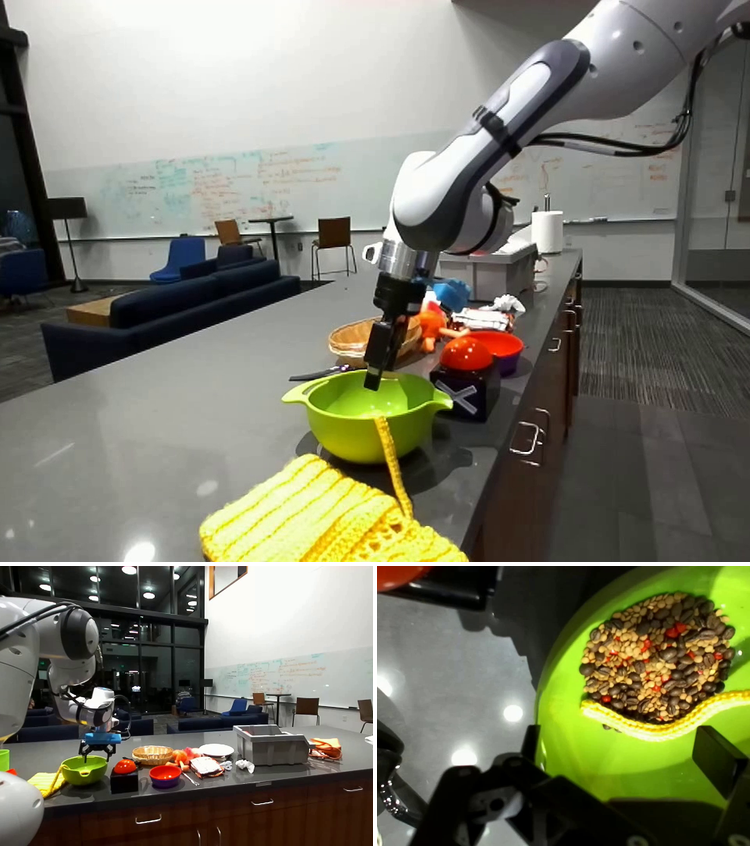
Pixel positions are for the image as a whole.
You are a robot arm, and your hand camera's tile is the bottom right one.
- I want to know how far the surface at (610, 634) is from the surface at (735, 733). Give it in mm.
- About 134 mm.
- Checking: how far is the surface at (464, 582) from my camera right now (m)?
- About 0.115 m.
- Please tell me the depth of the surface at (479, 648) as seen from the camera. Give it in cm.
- About 21.2 cm.
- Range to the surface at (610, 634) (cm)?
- About 20.5 cm.
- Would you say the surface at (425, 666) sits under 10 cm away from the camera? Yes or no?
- No.
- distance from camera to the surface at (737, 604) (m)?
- About 0.197 m.
